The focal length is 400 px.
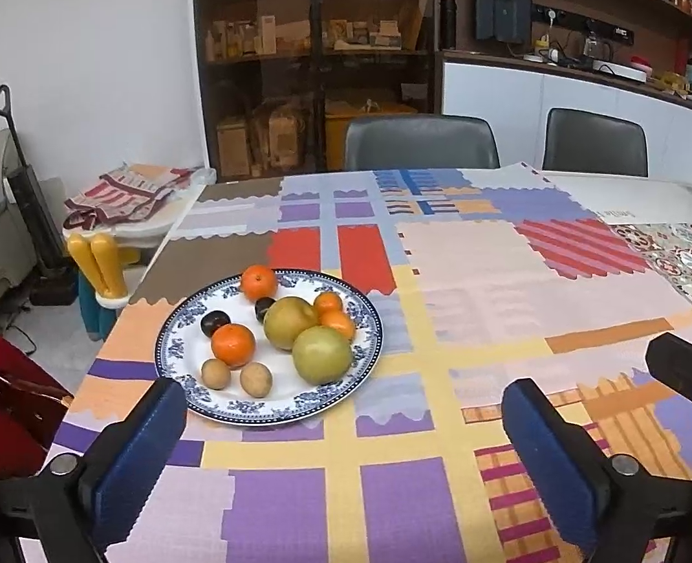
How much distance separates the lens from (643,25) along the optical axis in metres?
1.339

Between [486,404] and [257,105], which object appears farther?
[257,105]

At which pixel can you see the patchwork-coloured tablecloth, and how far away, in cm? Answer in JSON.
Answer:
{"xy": [414, 323], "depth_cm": 39.7}

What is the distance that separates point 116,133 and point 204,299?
157.8cm

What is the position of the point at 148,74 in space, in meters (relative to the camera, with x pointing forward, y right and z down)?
(1.398, -0.857, -0.892)

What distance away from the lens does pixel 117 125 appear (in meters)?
1.497

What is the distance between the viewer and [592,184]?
77.0 cm

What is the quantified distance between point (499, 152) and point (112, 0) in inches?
68.53

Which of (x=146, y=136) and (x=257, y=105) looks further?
(x=146, y=136)

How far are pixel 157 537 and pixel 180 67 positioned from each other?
171.6 cm

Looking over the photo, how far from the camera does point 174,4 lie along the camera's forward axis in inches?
49.05

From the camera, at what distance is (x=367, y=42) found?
1276 millimetres

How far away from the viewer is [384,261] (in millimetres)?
501

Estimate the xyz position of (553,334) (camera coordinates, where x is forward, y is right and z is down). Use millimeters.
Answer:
(371, 216, 56)

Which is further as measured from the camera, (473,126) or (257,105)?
(257,105)

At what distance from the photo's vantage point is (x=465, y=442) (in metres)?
0.276

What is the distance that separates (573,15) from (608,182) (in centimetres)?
122.6

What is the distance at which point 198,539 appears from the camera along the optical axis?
0.211 metres
